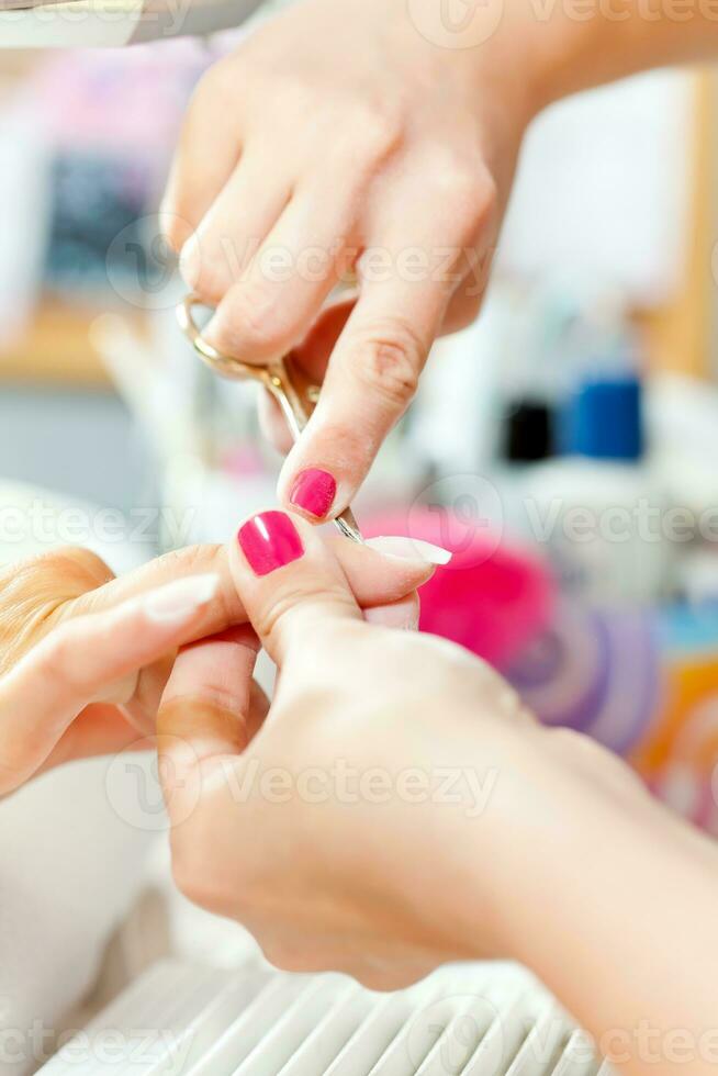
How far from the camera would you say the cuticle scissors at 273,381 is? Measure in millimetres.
~510 mm

